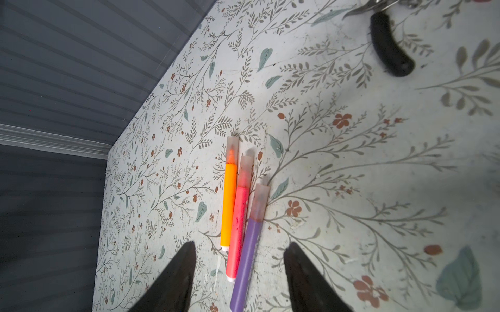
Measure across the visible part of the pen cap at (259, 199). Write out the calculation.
True size ≈ 3.6 cm
Edge pixels: (255, 220), (263, 185)
Size in pixels = √((263 - 255)² + (220 - 185)²) = 36 px
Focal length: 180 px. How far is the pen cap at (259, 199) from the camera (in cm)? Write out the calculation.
Distance = focal length × true size / size in pixels = 180 × 3.6 / 36 = 18.0 cm
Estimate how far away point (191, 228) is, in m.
0.274
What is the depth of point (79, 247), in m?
0.581
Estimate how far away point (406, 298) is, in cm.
11.5
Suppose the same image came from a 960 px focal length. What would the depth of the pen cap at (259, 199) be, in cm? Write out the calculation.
Distance = focal length × true size / size in pixels = 960 × 3.6 / 36 = 96.0 cm
